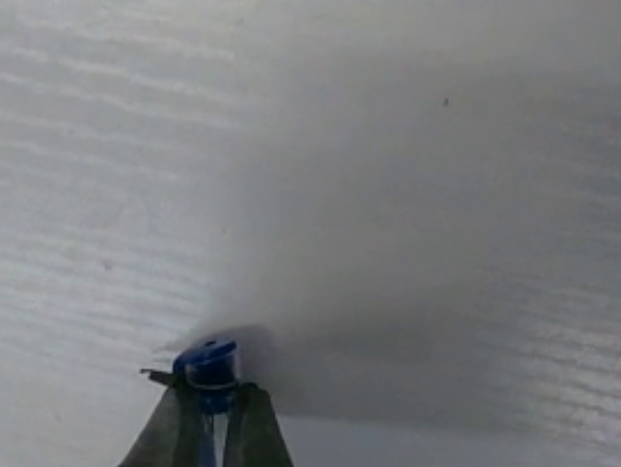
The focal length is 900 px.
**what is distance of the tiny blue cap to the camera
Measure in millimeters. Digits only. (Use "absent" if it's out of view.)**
145

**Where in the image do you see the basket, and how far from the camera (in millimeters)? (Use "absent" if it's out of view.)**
absent

